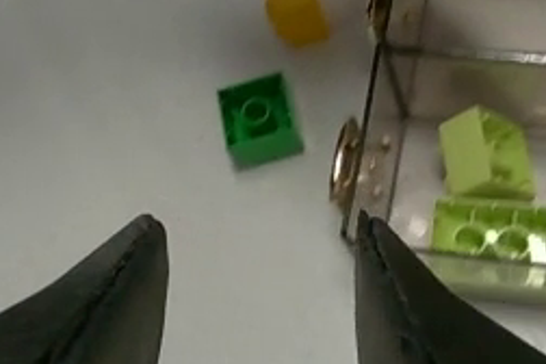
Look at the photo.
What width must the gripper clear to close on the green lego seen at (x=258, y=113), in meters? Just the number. 0.032
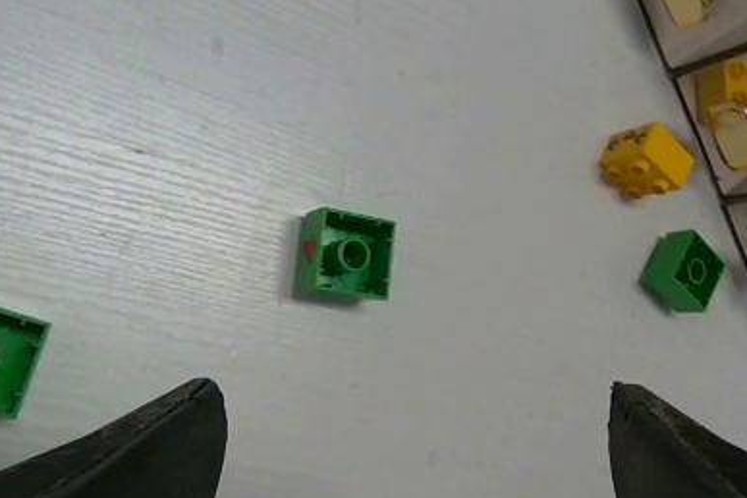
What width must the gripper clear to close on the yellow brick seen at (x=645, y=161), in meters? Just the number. 0.042
